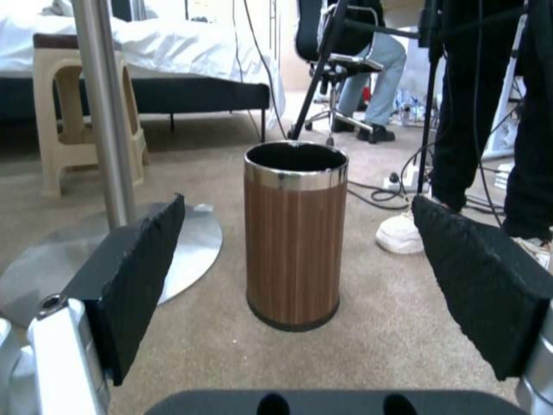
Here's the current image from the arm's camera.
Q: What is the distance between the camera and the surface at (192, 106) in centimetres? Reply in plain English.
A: Looks like 160 cm.
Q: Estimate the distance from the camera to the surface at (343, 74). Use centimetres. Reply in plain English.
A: Somewhere near 180 cm.
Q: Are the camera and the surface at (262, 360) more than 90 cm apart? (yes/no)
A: no
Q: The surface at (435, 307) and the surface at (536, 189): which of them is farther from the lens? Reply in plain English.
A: Farther: the surface at (435, 307)
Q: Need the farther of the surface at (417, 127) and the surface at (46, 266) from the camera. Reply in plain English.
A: Probably the surface at (417, 127).
